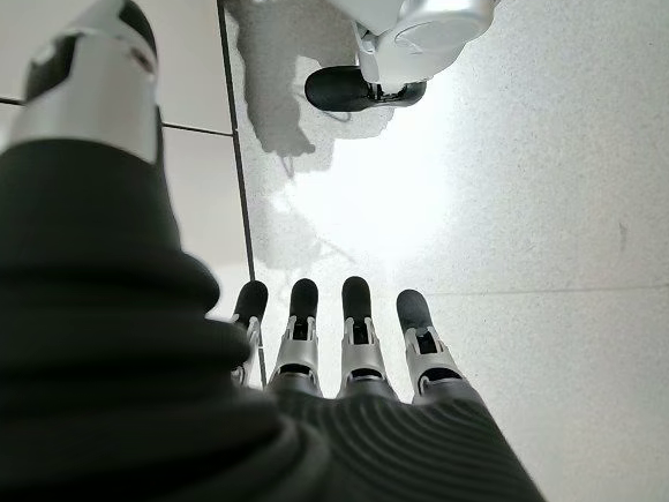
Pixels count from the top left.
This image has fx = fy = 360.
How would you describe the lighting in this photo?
The lighting is uneven, with a bright, overexposed glare on the floor near the centre and darker shadows towards the top.

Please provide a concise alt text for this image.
A wrist-camera view of a black and silver robotic hand with its fingers extended above a pale floor.

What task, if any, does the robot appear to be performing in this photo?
No specific task is evident, as the robotic hand appears to be held open with nothing in its grasp.

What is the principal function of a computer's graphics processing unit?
A graphics processing unit principally performs the parallel calculations required to render images and video.

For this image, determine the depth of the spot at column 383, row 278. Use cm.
62.4

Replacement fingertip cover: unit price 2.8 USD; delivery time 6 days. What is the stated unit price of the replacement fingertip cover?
The stated unit price of the replacement fingertip cover is 2.8 USD.

